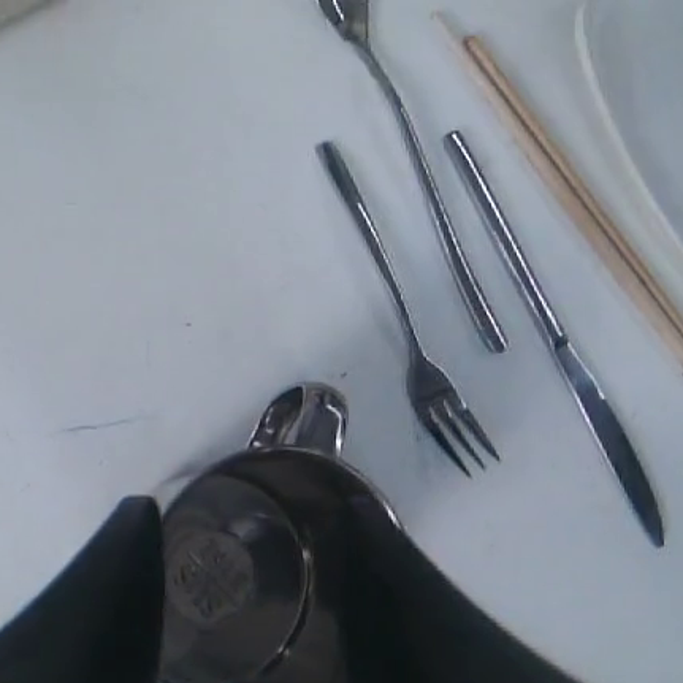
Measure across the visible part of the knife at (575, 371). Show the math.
Physical size ~ 20.4 cm
Edge pixels: (450, 133), (663, 537)
Size in the image = sqrt((663 - 450)**2 + (537 - 133)**2) = 457 px
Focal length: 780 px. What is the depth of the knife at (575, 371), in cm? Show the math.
Depth = focal length * physical size / size in the image = 780 * 20.4 / 457 = 34.8 cm
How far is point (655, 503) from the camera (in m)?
0.349
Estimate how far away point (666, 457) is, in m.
0.360
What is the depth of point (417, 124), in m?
0.367
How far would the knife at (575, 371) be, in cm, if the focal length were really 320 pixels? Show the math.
Depth = focal length * physical size / size in the image = 320 * 20.4 / 457 = 14.3 cm
